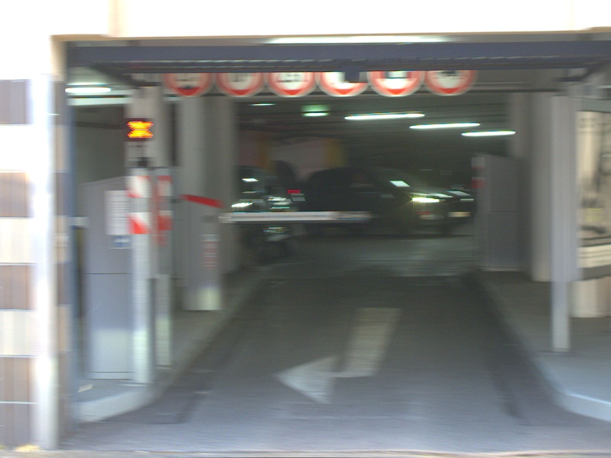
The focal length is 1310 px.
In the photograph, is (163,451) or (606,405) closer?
(163,451)

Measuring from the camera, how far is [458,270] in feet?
60.0

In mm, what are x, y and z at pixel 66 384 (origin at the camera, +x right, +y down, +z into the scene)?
(-1323, 858, 7231)

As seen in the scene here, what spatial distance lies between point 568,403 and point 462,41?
262cm

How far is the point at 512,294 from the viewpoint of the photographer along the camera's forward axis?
547 inches

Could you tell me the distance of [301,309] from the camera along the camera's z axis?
1385 cm

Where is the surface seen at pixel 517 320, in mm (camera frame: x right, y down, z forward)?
(1948, 837, 12055)

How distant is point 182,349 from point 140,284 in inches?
69.7

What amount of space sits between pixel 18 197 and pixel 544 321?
6029 millimetres

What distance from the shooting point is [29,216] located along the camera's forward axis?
7124 mm

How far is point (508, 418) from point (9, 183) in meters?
3.44

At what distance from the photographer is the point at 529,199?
51.4 feet

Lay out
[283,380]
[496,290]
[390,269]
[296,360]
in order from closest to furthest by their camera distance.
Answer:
[283,380], [296,360], [496,290], [390,269]

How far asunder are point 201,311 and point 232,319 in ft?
1.08

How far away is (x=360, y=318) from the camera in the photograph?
42.8 ft

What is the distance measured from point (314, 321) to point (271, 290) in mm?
2780

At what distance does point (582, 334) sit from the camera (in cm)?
1095

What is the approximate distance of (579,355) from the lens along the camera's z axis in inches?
387

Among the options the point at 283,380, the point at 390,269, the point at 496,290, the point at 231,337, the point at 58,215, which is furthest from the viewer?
the point at 390,269

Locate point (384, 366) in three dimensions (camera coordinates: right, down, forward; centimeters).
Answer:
(62, 107, 1032)

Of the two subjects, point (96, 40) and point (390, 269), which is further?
point (390, 269)

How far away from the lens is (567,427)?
791cm
